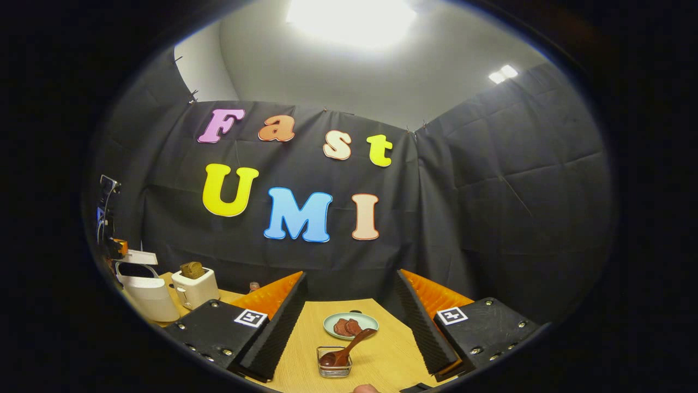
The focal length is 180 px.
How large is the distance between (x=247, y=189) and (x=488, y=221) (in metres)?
1.21

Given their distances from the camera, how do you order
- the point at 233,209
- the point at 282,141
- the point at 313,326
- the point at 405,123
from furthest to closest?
the point at 405,123 > the point at 282,141 > the point at 233,209 > the point at 313,326

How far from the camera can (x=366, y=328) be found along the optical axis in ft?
1.52

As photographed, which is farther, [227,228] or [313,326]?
[227,228]

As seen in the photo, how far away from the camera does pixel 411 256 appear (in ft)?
3.04

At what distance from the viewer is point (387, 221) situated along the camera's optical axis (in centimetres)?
102.1

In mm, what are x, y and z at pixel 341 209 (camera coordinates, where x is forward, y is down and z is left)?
(971, 63, 50)

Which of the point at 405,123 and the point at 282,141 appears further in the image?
the point at 405,123

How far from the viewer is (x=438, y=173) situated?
101.1 centimetres

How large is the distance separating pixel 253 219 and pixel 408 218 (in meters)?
0.88

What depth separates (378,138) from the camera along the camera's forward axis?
3.947 feet

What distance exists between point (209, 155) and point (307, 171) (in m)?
0.63

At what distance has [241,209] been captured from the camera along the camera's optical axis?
2.593 ft

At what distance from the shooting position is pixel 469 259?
2.175 feet

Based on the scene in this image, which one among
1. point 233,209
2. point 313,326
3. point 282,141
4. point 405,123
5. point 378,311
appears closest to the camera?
point 313,326

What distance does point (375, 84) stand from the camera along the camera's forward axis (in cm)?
184.7

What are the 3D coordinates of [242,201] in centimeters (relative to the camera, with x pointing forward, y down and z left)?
(79.7, 1.5, 56.5)

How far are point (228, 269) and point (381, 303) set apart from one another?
870mm

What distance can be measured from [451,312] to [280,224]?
892 millimetres

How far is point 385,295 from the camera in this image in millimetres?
863

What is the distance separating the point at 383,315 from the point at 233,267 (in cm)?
76.5

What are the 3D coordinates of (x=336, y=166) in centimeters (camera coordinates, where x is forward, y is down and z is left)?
(103.5, -21.9, 8.3)

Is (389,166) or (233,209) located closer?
(233,209)
